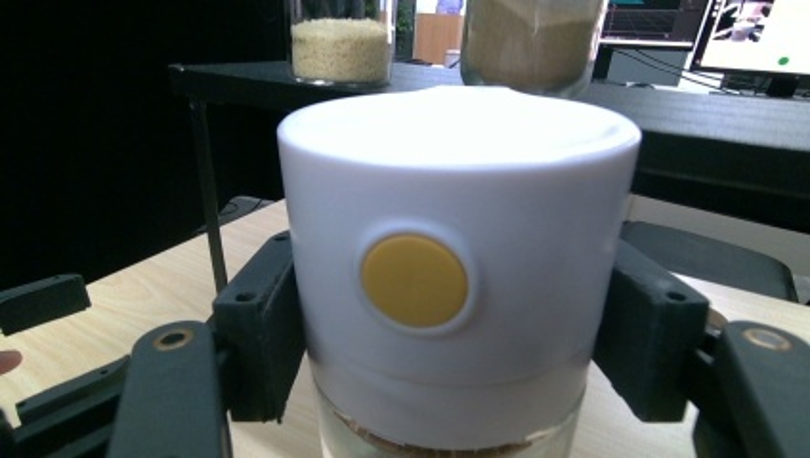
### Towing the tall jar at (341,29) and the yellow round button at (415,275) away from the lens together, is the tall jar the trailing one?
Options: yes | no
no

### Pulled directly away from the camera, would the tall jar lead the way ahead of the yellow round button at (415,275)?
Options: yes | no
yes

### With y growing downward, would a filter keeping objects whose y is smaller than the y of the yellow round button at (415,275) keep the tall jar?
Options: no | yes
yes

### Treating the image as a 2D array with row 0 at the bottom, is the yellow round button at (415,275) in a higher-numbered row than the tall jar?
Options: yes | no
no

